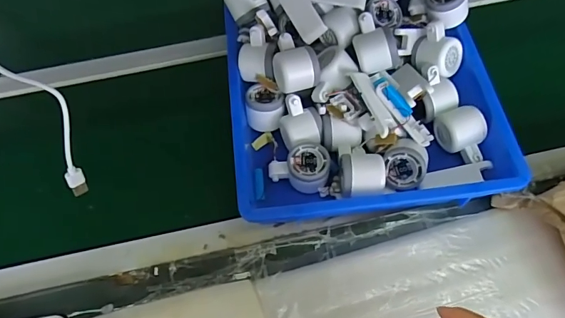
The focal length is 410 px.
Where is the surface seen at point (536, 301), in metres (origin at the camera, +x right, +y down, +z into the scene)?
(0.310, 0.175, 0.504)

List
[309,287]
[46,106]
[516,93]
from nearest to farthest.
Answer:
[309,287]
[46,106]
[516,93]

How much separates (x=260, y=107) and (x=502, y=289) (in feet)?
1.30

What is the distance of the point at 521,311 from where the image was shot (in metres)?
0.50

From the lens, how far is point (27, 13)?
2.766 ft

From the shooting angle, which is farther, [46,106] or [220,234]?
[46,106]

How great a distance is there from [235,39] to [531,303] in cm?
53.9

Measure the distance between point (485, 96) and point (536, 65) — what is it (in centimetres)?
76.8

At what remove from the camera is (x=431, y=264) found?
53.9cm

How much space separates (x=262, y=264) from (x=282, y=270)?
28mm

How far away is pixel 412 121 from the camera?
0.57 meters

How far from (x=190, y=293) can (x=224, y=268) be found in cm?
5.4

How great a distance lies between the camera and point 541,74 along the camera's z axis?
117.4cm

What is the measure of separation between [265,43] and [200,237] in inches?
11.56

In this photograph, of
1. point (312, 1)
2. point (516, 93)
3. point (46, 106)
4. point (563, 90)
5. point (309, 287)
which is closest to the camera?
point (309, 287)

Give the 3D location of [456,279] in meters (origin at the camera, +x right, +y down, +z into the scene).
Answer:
(0.223, 0.153, 0.527)

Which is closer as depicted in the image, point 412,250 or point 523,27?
point 412,250

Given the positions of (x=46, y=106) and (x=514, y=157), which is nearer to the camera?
(x=514, y=157)

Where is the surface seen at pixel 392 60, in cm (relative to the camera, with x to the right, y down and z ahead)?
(15.4, -13.9, 58.2)

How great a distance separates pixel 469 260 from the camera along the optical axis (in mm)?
532

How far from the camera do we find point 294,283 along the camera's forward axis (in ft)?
1.74

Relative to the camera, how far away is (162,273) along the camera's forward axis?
1.810 ft

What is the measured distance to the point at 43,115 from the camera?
66.7cm
